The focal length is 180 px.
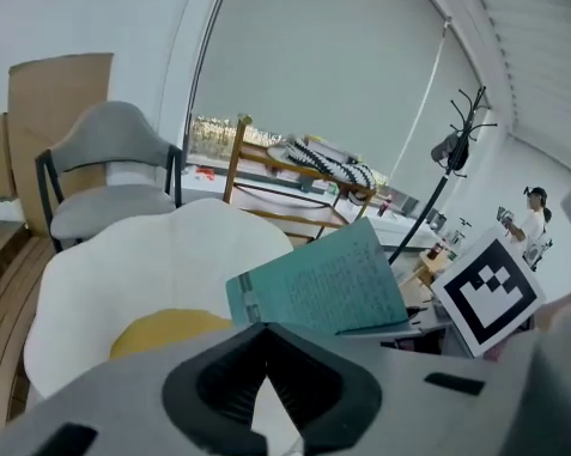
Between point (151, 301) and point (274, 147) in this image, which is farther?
point (274, 147)

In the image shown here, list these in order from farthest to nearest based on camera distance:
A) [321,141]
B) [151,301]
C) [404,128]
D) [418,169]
[418,169], [404,128], [321,141], [151,301]

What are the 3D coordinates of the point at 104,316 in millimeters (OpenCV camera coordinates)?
(-467, 230, 303)

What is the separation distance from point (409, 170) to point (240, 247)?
75.52 inches

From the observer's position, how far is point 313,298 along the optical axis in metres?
0.21

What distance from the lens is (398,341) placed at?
0.414 feet

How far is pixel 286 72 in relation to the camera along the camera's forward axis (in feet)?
2.89

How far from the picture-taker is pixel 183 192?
0.84 meters

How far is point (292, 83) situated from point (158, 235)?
109.5 cm

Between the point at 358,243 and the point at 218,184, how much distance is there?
0.97 m

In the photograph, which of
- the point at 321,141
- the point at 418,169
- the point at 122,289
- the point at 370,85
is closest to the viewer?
the point at 122,289

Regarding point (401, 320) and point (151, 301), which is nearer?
point (401, 320)

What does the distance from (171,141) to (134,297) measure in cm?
69.3

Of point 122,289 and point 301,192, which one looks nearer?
point 122,289

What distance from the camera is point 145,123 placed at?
60.4 cm

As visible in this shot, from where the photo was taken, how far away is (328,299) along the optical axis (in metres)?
0.20

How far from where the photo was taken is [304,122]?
3.601ft

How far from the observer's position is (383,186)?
172.6 centimetres

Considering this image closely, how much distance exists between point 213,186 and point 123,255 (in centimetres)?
65.9

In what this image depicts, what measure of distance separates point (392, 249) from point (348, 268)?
223.8 centimetres

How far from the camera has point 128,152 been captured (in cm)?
60.8

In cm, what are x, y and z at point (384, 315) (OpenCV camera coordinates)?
(10.2, 8.6, 16.1)

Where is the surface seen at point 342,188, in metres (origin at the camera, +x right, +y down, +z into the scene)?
(0.354, -0.243, 1.089)
